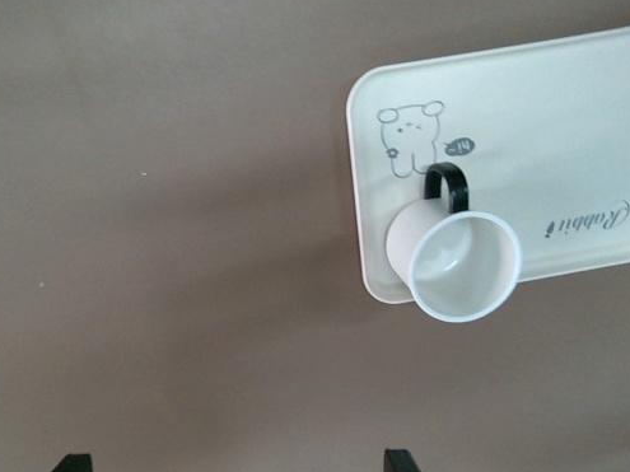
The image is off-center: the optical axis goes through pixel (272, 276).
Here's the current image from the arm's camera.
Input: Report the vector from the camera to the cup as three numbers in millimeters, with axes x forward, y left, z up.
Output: [482, -180, 19]
